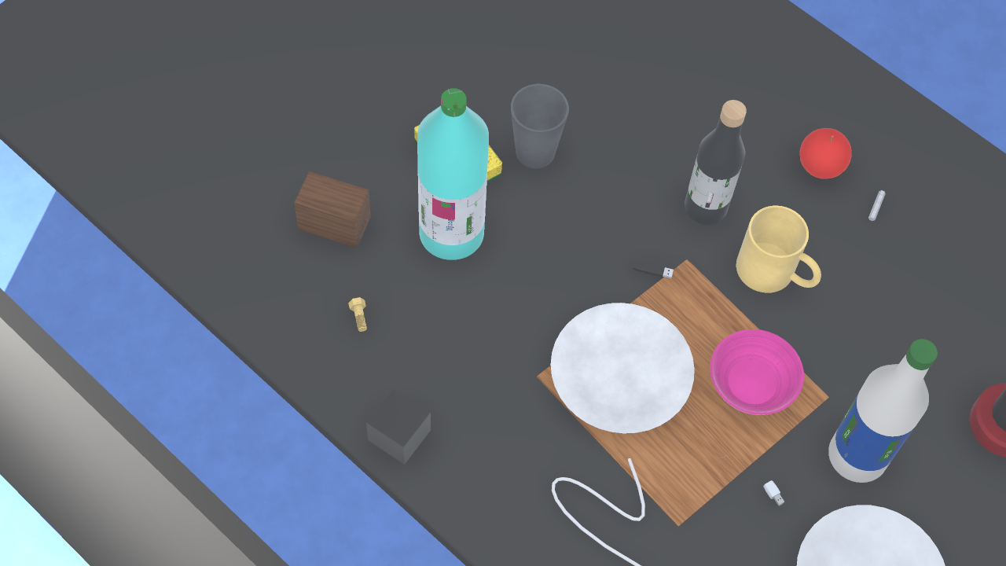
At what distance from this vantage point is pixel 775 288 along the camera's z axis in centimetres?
206.2

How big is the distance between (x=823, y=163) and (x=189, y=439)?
1340 mm

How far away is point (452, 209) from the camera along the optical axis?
196.0 cm

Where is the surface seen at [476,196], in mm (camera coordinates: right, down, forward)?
(-33, -109, 1958)

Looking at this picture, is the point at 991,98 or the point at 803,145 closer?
the point at 803,145

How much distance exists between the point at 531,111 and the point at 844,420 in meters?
0.600

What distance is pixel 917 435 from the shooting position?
6.495 feet

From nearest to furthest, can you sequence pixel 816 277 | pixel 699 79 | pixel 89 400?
pixel 89 400 → pixel 816 277 → pixel 699 79

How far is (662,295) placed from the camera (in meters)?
2.060

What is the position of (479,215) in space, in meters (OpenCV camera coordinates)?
(-0.031, -0.088, 2.006)

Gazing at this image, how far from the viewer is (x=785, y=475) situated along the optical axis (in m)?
1.947

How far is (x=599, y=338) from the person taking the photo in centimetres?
202.1

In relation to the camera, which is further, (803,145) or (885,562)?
(803,145)

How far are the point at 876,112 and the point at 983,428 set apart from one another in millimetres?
506

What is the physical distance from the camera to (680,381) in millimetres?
1986

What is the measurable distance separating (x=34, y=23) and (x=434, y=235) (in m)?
0.695

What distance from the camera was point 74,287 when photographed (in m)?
2.998
